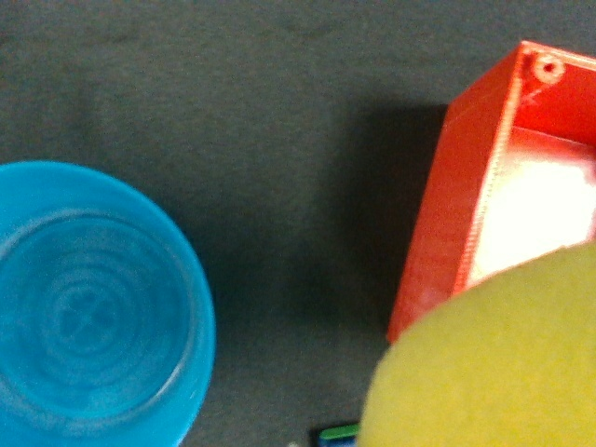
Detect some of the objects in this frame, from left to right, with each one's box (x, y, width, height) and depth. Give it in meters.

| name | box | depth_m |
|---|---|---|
| blue plastic bowl | [0, 162, 215, 285] | 0.237 |
| red plastic box | [387, 42, 209, 300] | 0.233 |

